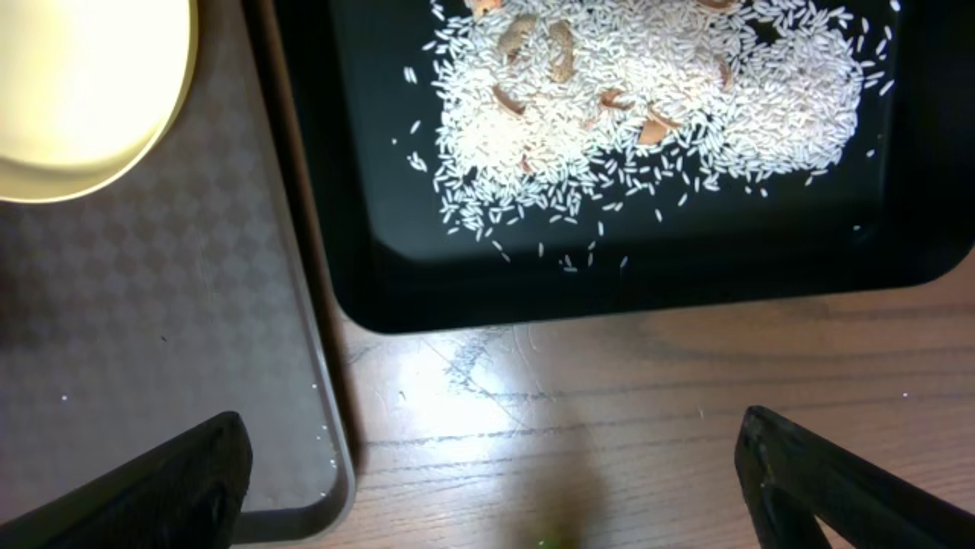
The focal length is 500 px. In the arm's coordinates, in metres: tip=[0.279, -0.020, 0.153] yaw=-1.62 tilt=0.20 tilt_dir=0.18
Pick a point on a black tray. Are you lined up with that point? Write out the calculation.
Black tray: at (872, 231)
Going straight down, the gripper lands at: (499, 264)
Offset right in the image ≈ 0.181 m
Offset up in the image ≈ 0.021 m
Image right, in the arm's axes = (cos(yaw), sin(yaw)) = (cos(-1.62), sin(-1.62)) = (-0.049, -0.999)
Image up, in the arm's axes = (-sin(yaw), cos(yaw)) = (0.999, -0.049)
Move = offset right · image right + offset up · image up = 0.181 · (-0.049, -0.999) + 0.021 · (0.999, -0.049) = (0.012, -0.182) m
Target = tip + move = (0.279, -0.020) + (0.012, -0.182) = (0.291, -0.202) m
Distance to move = √(0.012² + (-0.182)²) = 0.182 m
Lined up (within 0.02 m)? 0.182 ≥ 0.02, so no
